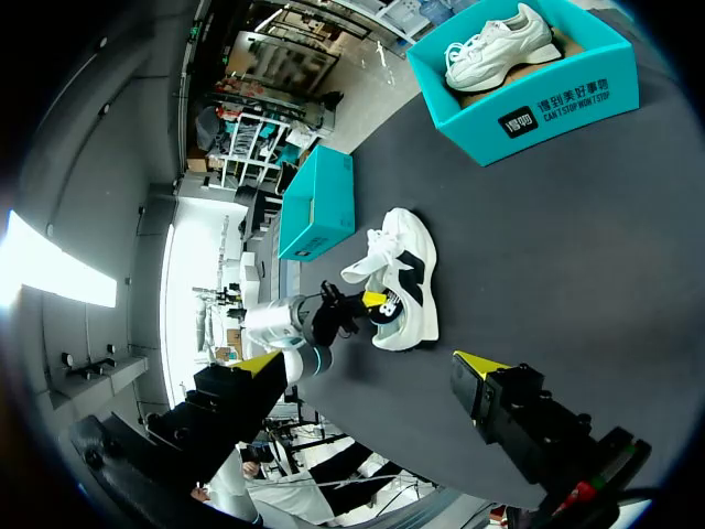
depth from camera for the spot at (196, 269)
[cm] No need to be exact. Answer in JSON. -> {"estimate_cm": 358}
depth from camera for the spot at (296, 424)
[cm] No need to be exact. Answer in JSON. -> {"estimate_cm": 193}
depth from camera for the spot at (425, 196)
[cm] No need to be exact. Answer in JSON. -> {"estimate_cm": 47}
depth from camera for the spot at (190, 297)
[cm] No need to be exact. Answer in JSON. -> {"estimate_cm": 343}
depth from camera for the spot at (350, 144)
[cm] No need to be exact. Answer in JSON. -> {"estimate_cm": 235}
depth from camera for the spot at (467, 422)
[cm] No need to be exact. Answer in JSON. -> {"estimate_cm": 33}
